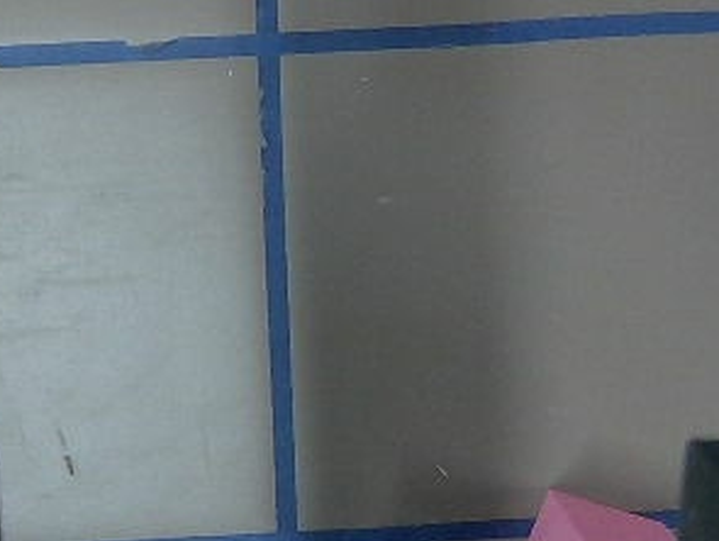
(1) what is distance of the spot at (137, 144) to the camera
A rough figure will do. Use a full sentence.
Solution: In this image, the depth of the spot at (137, 144) is roughly 506 millimeters.
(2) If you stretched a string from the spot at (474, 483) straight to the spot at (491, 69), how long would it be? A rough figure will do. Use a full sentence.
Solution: Measured point to point, the spot at (474, 483) and the spot at (491, 69) are 197 millimeters apart.
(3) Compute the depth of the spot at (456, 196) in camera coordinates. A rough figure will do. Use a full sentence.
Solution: In camera coordinates, the spot at (456, 196) has a depth of 527 millimeters.
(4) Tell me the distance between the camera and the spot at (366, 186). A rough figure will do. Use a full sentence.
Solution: Seen from the camera, the spot at (366, 186) lies at a depth of 522 millimeters.
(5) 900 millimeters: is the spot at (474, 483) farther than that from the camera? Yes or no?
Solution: no
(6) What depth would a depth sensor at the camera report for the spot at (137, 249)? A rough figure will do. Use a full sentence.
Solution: The picture puts the spot at (137, 249) at a depth of 517 millimeters.
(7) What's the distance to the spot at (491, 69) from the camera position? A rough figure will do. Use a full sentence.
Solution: The spot at (491, 69) has a depth from the camera of 516 millimeters.
